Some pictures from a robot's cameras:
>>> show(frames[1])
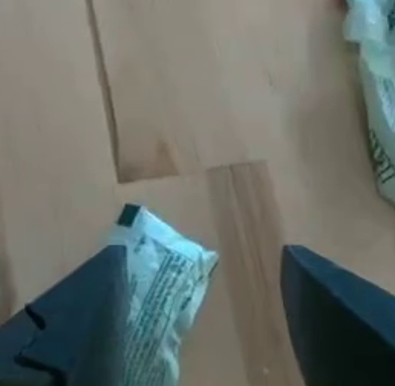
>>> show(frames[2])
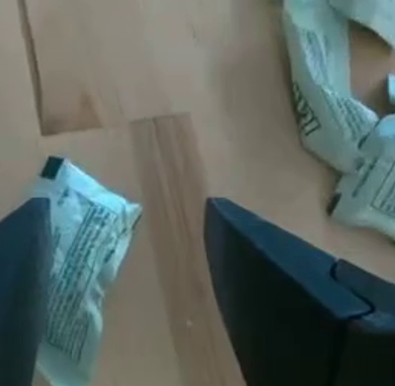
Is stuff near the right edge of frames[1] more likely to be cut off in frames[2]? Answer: No
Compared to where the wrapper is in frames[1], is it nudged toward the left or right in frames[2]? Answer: Left
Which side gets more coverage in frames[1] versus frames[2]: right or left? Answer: Left
